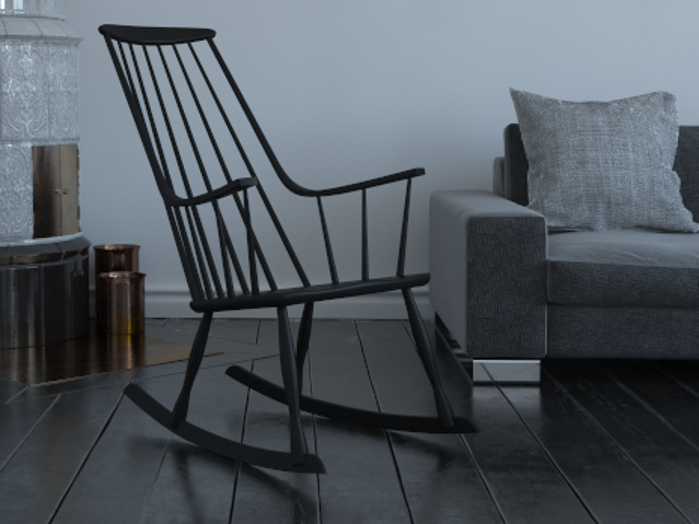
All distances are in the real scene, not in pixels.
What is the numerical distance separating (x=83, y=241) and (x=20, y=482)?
186 centimetres

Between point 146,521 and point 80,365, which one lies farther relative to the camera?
point 80,365

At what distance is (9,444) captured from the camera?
3070 mm

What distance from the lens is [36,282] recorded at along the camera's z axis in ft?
14.1

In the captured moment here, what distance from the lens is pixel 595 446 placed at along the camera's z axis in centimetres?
319

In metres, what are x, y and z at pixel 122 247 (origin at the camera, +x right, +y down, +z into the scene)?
(-0.84, -0.05, 4.86)

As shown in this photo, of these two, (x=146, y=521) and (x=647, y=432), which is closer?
(x=146, y=521)

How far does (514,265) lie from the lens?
3799 mm

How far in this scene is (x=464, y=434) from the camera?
10.7 ft

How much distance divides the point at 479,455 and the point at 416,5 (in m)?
2.23

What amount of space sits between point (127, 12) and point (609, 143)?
1.79 metres

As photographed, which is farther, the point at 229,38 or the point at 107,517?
the point at 229,38

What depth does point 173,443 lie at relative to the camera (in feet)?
10.2

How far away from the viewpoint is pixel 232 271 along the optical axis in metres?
4.93

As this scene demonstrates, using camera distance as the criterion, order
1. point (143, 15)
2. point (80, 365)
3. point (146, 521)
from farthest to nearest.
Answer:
point (143, 15), point (80, 365), point (146, 521)

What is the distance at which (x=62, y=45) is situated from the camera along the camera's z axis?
4.35m

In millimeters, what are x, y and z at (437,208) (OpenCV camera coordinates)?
(290, -181, 4507)

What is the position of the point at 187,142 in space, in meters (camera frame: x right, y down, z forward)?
(-0.60, -0.44, 4.87)

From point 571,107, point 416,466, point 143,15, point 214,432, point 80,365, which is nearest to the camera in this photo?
point 416,466

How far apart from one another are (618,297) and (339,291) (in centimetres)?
116

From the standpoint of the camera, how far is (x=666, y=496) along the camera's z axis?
2.81m

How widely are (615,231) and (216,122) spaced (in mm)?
1497

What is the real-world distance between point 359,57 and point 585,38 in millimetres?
810
